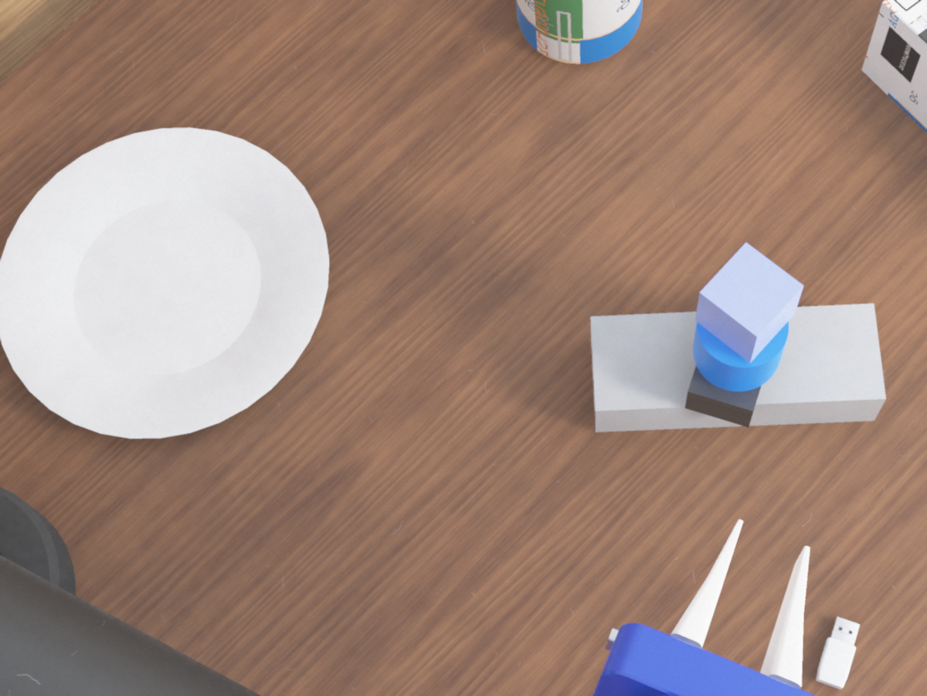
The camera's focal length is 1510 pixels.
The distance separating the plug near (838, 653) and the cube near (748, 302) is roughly 20 cm.
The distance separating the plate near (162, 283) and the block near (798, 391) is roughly 37 cm.
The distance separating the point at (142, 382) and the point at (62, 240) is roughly 11 cm.
